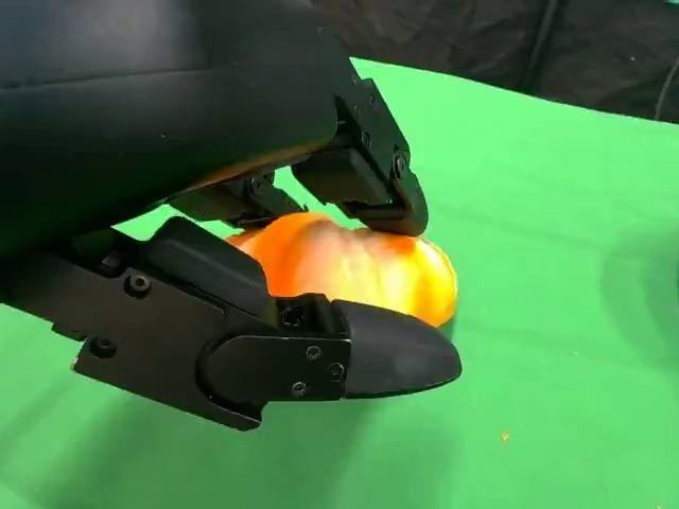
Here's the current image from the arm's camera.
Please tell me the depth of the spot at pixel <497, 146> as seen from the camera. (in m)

Somewhere near 0.320 metres.

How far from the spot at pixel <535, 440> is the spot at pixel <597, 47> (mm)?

Around 923 millimetres.

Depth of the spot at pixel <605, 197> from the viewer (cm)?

26.9 centimetres, roughly.

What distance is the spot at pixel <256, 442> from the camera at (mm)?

Maybe 142 millimetres.

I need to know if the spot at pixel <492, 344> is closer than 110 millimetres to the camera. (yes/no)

no

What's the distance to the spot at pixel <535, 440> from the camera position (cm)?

Roughly 14.2 centimetres from the viewpoint.

